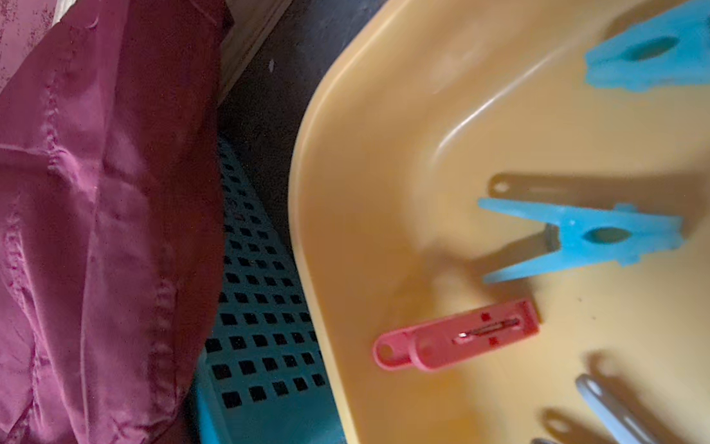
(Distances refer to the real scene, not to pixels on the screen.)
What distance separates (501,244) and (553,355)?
3.9 centimetres

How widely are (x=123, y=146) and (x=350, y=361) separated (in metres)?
0.106

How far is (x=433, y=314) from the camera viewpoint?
183 mm

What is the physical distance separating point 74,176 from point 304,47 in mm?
143

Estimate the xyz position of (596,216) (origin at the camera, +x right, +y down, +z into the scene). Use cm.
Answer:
(6.9, -0.1, 14.4)

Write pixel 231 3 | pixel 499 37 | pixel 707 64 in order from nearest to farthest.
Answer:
pixel 707 64, pixel 499 37, pixel 231 3

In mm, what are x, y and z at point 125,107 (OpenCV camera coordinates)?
(-83, -39, 146)

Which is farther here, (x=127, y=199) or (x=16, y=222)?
(x=16, y=222)

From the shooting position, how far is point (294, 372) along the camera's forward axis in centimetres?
19.0

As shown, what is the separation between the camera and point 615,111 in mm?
150

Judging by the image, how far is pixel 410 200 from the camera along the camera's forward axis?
0.623 feet

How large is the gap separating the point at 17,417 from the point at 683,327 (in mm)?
252

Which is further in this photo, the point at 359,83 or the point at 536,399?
the point at 536,399

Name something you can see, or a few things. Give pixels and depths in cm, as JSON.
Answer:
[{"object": "teal basket", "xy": [262, 331], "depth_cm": 19.2}]

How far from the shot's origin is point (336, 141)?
0.519 ft

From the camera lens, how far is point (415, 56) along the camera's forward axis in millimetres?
145

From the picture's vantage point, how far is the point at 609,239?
14.7 centimetres

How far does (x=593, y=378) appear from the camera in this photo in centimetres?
15.3
